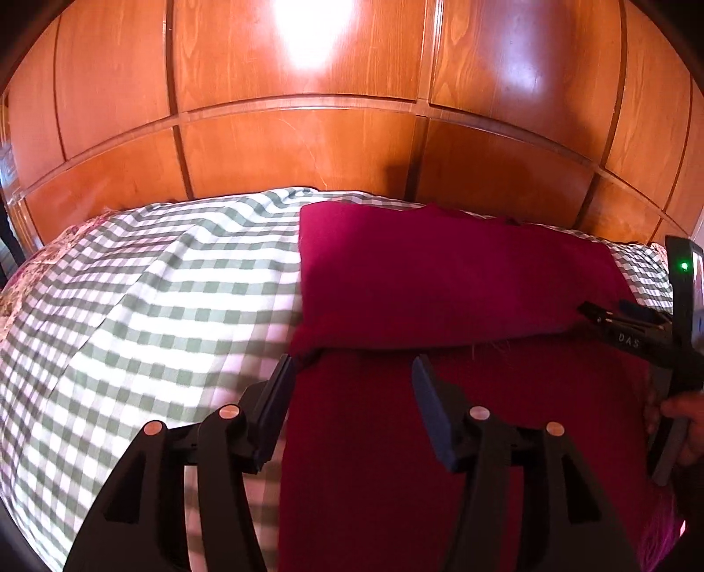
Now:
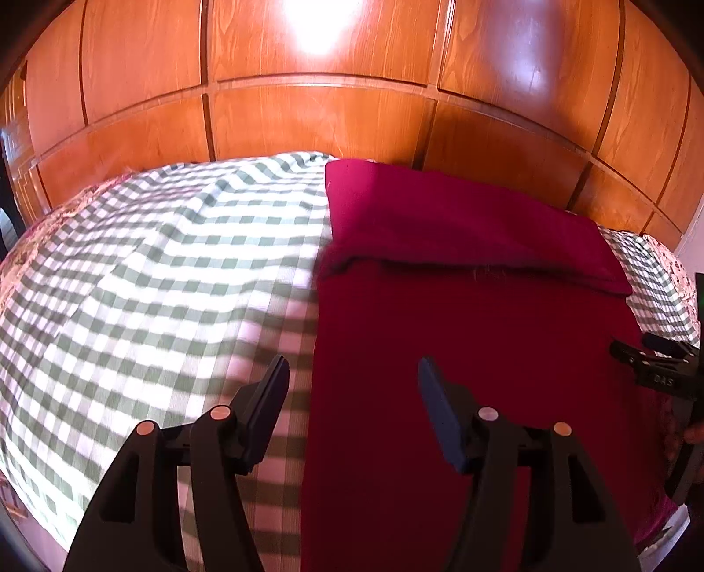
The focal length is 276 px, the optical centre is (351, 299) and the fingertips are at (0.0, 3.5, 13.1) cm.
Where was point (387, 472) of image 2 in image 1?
out of view
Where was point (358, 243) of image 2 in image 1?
[330, 329]
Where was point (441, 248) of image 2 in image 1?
[431, 326]
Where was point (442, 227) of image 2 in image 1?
[434, 294]
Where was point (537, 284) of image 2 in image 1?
[544, 349]
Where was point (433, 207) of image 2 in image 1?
[423, 266]
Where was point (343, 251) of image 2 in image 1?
[313, 340]
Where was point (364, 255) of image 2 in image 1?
[338, 344]
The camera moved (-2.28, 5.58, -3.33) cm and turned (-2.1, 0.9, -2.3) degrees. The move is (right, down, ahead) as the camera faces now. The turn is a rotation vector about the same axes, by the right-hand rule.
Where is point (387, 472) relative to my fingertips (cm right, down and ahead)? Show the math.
Same point in image 1: out of view, so can't triangulate
Estimated depth ≈ 11.9 cm
Right of the camera ≈ 1.8 cm
Down from the camera ≈ 8.7 cm
From the fingertips = (right, down, depth) - fingertips = (1.8, 8.7, 11.9) - (0.0, 3.5, 13.1) = (1.8, 5.2, -1.2) cm
Between the fingers? no
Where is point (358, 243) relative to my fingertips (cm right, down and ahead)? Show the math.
Same point in image 1: (330, 329)
Lens distortion: small
Corrected for the turn = (330, 329) rotated by (2.1, -0.9, 2.3) degrees = (325, 318)
Parallax in y = 318 - 243 = 75 px
Pixels from centre = 318 - 299 = 19 px
Depth = (focal length * move down - pixels from centre * move ahead) / parallax = (276 * 5.58 - 19 * (-3.33)) / 75 = (1540.08 - (-63.27)) / 75 = 1603.35 / 75 = 21.4 cm
Right of the camera = (x - centre x) * depth / focal length = (358 - 351) * 21.4 / 276 = 0.5 cm
Down from the camera = (y - centre y) * depth / focal length = (243 - 299) * 21.4 / 276 = -4.3 cm
From the fingertips = (right, down, depth) - fingertips = (0.5, -4.3, 21.4) - (0.0, 3.5, 13.1) = (0.5, -7.8, 8.3) cm
Between the fingers? no
